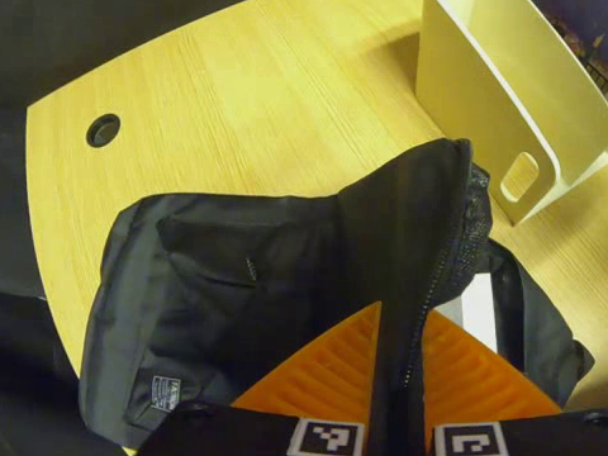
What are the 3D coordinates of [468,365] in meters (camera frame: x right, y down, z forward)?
(0.043, 0.045, 0.101)

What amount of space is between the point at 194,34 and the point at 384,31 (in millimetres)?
299

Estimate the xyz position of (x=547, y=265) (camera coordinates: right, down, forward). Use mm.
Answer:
(253, 55, 375)

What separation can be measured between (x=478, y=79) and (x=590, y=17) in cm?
13.7

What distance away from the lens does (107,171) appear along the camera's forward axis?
50.1 cm

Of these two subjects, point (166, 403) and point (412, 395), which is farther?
point (166, 403)

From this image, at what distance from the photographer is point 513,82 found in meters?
0.382

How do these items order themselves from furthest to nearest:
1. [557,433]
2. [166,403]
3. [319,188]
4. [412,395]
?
[319,188] → [166,403] → [412,395] → [557,433]

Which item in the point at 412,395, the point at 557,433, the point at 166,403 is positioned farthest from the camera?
the point at 166,403

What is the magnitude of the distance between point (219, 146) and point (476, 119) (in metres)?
0.303

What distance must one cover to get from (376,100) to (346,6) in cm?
21.5

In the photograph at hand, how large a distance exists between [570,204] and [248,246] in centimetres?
35.6

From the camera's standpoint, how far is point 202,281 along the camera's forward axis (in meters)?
0.368

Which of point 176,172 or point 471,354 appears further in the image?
point 176,172

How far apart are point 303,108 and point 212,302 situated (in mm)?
285

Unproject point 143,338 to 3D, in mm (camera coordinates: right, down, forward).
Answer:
(-153, 121, 349)

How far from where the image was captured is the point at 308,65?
50.6 centimetres

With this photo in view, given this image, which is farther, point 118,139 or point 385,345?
point 118,139

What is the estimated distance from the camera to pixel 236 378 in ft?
1.109

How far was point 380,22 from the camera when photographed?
515 millimetres

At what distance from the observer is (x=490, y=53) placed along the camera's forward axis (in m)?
0.383

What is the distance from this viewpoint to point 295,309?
34.6 cm

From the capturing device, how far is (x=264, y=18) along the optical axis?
1.800 ft
